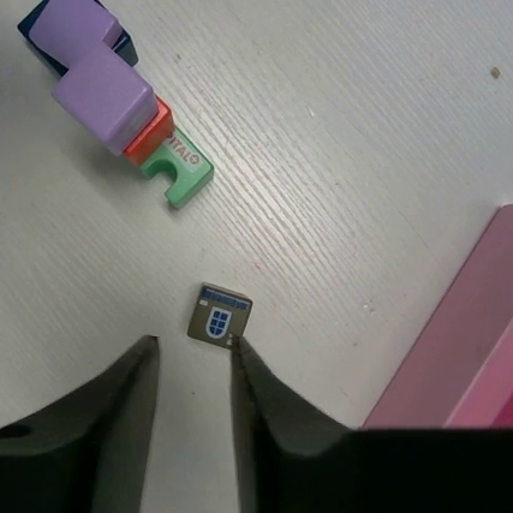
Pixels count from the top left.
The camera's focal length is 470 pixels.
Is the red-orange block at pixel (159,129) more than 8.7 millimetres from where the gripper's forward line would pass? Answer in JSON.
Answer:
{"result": true}
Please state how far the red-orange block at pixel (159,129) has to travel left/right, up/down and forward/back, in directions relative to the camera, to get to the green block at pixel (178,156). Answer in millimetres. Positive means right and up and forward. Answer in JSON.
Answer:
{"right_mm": 8, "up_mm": -7, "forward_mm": 22}
